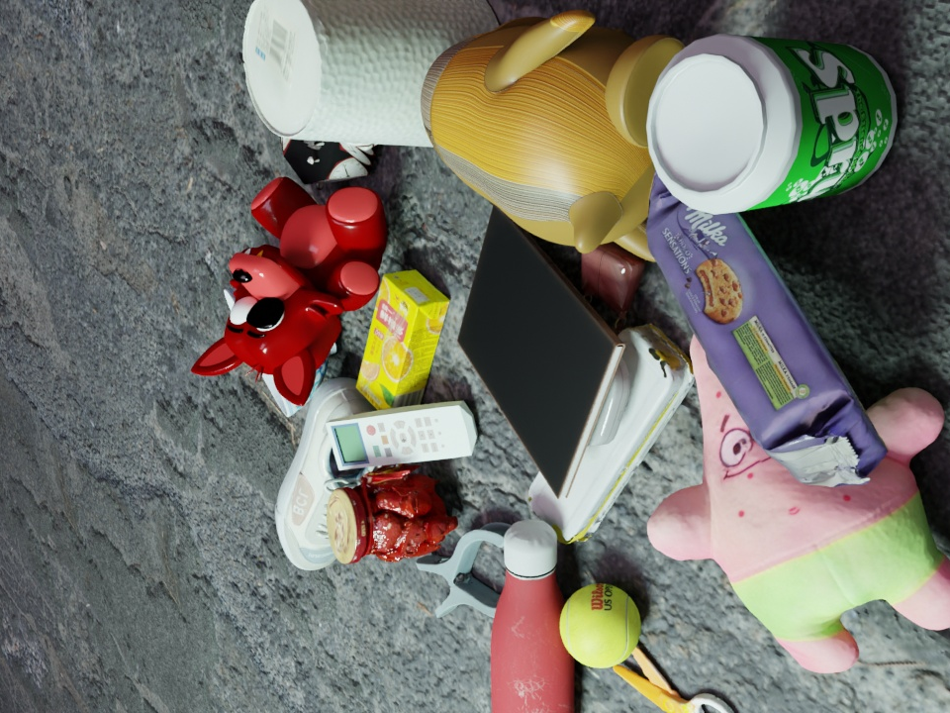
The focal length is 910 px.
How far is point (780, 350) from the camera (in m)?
0.496
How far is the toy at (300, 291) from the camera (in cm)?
82.0
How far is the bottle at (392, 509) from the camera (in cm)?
85.8
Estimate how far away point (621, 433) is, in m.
0.694
